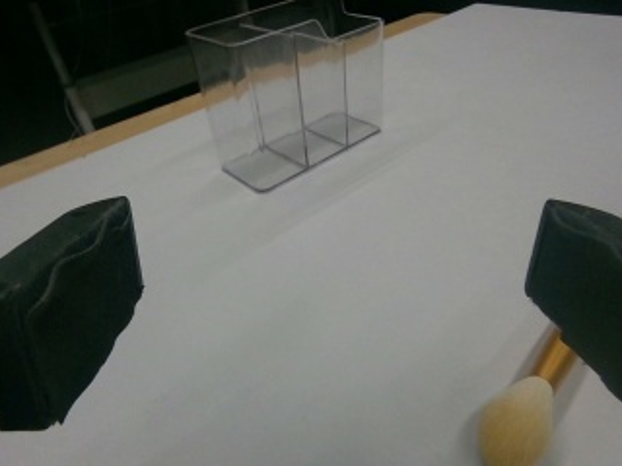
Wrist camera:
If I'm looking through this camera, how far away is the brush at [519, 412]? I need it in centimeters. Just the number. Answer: 14.8
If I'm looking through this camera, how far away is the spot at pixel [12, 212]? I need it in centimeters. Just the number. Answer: 31.2
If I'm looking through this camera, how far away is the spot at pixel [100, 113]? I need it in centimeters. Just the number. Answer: 158.4
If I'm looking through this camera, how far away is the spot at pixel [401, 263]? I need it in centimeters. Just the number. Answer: 23.2
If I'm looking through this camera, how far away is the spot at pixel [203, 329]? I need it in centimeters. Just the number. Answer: 20.8
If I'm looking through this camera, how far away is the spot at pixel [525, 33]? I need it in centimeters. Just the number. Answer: 55.0
